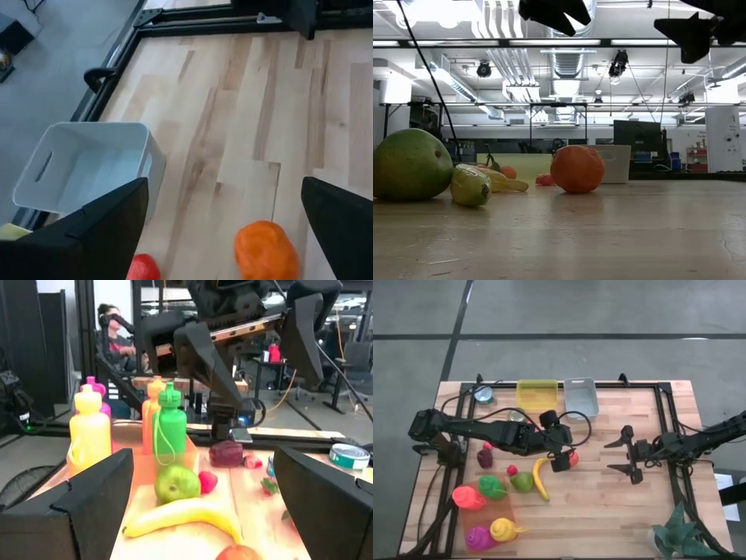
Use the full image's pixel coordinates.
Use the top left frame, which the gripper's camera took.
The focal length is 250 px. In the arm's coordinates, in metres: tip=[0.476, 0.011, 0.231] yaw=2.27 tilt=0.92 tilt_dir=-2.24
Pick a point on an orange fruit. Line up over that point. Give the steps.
Orange fruit: pixel (265, 249)
Where the gripper would land: (258, 249)
Error right in the image ≈ 0.007 m
Error up in the image ≈ -0.001 m
Image right, in the arm's axes = (cos(yaw), sin(yaw)) = (cos(2.27), sin(2.27)) = (-0.644, 0.765)
Image up, in the arm's axes = (-sin(yaw), cos(yaw)) = (-0.765, -0.644)
Move = error right * image right + error up * image up = 0.007 * (-0.644, 0.765) + (-0.001) * (-0.765, -0.644) = (-0.004, 0.006) m
Target = tip + move = (0.476, 0.011) + (-0.004, 0.006) = (0.472, 0.017) m
Distance to move = sqrt((-0.004)^2 + 0.006^2) = 0.007 m
Lined up before moving (within 0.02 m)? 0.007 < 0.02, so yes
